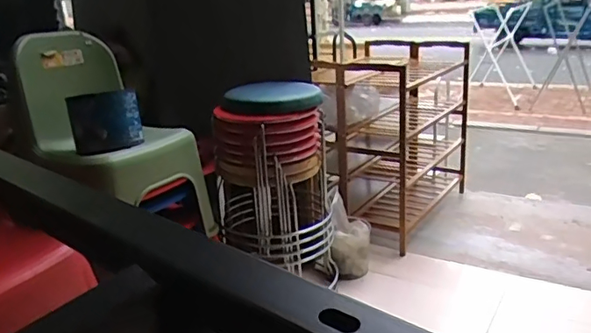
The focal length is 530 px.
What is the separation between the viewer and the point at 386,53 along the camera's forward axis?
2270 mm

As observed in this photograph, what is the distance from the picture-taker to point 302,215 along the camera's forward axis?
1759 mm

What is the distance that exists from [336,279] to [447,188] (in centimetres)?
88.4

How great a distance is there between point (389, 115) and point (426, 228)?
0.480m

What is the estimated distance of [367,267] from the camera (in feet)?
5.872

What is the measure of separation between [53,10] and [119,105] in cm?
109.4

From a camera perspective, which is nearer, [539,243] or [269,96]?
[269,96]

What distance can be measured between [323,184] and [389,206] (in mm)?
583

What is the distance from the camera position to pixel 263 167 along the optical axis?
141.7 centimetres

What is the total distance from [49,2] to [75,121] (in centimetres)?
109.9

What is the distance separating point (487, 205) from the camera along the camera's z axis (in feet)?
7.619

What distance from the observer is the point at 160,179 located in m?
1.285

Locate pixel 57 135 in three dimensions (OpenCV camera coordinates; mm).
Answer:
(-600, -78, 1331)

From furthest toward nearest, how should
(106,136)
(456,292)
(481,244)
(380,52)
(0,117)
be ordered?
(380,52)
(481,244)
(456,292)
(0,117)
(106,136)

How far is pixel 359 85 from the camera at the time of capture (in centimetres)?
189.6

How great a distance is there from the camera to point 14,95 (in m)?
1.260

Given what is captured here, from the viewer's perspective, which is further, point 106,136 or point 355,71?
point 355,71

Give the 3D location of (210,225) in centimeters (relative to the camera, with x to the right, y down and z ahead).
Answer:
(-22.9, 16.0, 142.9)

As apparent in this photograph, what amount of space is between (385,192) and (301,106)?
0.957 metres

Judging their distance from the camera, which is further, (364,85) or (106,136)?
(364,85)

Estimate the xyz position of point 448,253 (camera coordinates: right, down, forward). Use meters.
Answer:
(0.579, 0.330, 1.999)

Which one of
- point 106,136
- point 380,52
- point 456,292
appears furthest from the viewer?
point 380,52

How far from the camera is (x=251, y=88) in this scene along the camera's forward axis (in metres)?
1.494
